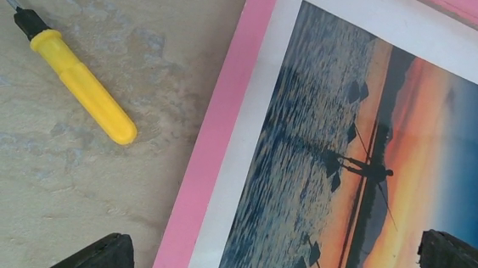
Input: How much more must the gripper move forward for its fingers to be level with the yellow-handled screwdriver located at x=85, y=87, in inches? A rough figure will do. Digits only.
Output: 5
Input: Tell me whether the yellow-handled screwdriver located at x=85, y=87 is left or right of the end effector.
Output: left
